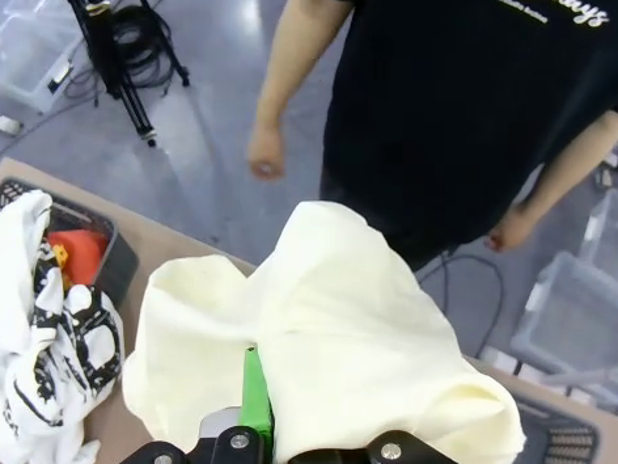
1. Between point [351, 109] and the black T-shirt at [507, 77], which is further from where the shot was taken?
point [351, 109]
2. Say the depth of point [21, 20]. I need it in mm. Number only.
1789
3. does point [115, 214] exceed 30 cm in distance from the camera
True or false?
true
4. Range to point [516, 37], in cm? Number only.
39.1
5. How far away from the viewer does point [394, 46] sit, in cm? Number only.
48.7
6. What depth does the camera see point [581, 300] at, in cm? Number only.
149.6
